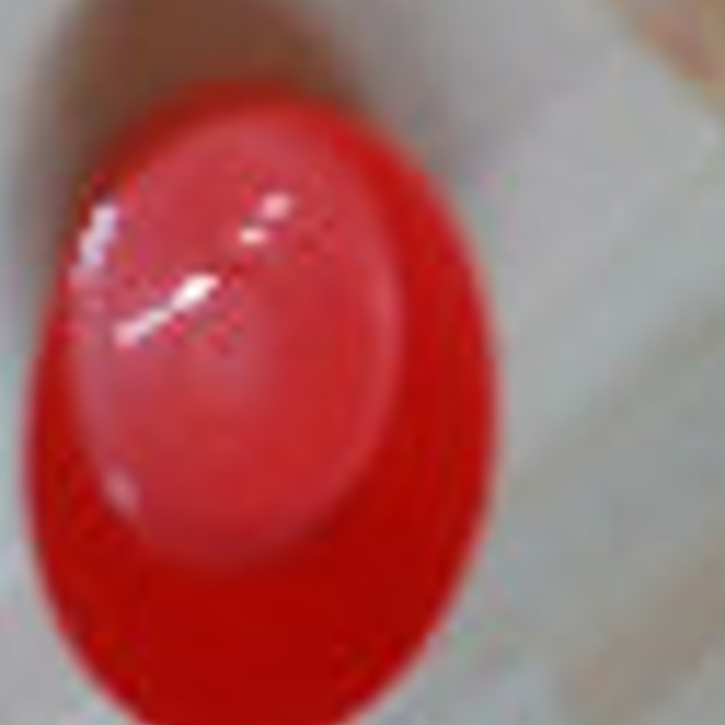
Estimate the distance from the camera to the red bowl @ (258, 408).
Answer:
about 369 mm
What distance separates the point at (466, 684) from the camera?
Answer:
about 414 mm
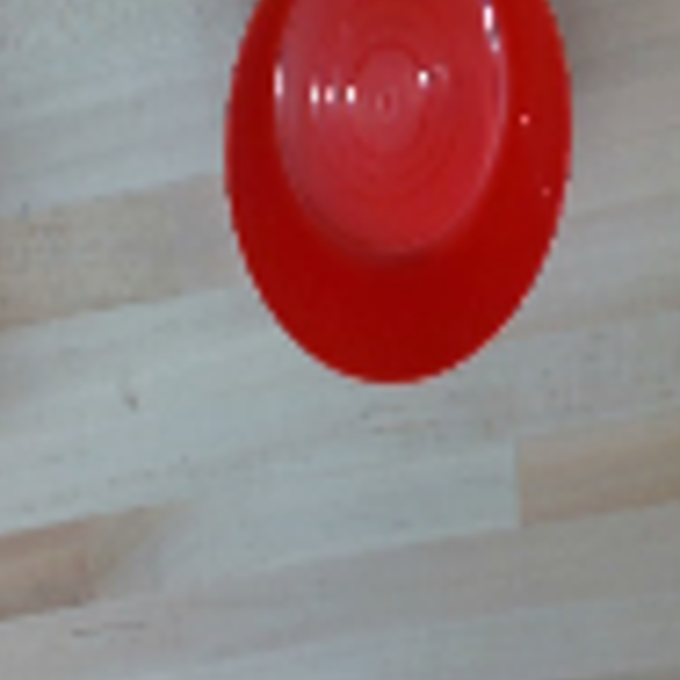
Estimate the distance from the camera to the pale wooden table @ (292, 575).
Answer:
about 404 mm
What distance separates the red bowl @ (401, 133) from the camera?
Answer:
about 332 mm
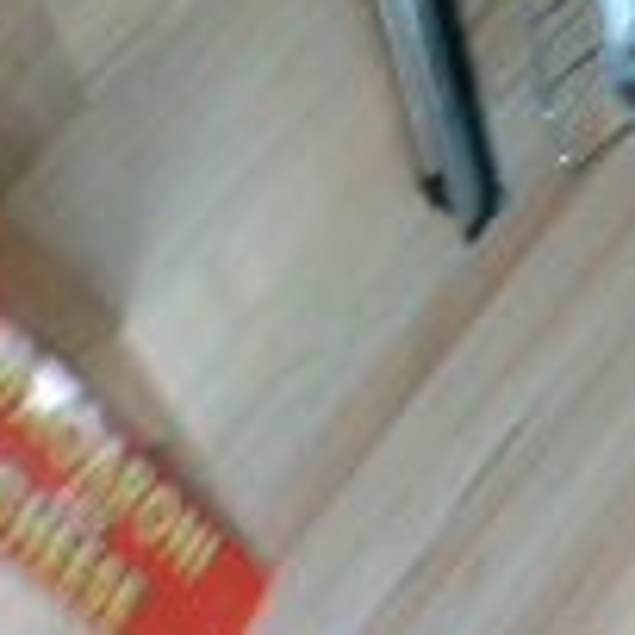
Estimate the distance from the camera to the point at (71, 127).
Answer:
about 321 mm
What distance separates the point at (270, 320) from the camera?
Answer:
about 389 mm
